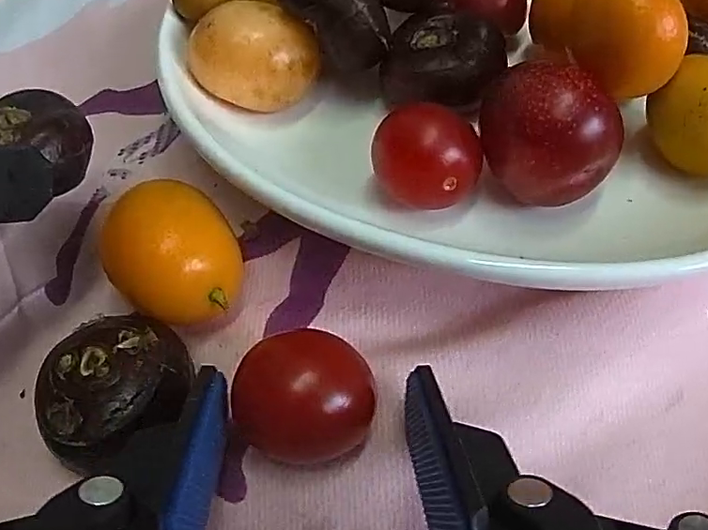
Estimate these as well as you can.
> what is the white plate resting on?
It's resting on a pink cloth with dark purple markings.
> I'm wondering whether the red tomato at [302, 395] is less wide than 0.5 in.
No
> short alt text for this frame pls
Robot gripper over small produce on pink cloth
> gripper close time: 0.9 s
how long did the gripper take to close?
The gripper took 0.9 s to close.
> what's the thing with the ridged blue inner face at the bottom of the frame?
It looks like one of the gripper's fingers.
